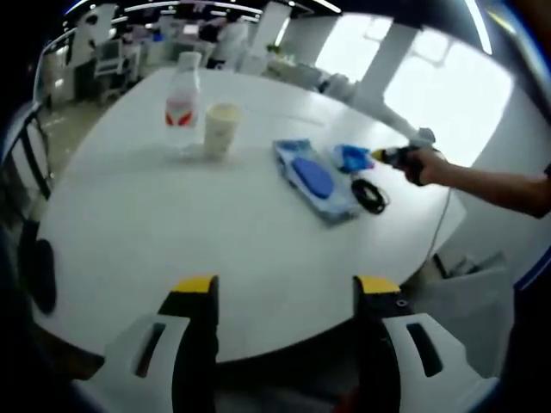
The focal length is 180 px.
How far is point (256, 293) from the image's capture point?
0.18 metres

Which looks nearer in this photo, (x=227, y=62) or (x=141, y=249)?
(x=141, y=249)

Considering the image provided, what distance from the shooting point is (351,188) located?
0.39 m

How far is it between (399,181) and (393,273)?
426 millimetres

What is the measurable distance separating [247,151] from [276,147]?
6.3 centimetres

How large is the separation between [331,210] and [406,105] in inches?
107.86

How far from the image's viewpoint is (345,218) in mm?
317

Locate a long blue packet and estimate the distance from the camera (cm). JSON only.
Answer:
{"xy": [315, 181], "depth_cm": 34.3}

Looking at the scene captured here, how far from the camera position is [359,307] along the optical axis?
8.2 centimetres

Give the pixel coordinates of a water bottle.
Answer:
(182,107)

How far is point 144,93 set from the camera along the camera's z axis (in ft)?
1.27

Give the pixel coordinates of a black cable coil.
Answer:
(370,195)

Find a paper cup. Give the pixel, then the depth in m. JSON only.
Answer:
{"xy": [221, 127], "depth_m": 0.247}

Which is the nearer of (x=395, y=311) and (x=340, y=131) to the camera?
(x=395, y=311)

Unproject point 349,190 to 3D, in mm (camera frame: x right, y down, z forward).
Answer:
(148, -26, 385)

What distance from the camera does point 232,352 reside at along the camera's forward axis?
129 millimetres

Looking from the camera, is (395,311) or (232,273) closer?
(395,311)

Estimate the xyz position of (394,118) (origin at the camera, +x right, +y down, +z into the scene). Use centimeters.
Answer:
(163.8, -122.8, 210.8)

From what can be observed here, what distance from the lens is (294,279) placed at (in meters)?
0.21

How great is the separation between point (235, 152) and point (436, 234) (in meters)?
0.63

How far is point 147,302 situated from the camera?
0.414 feet
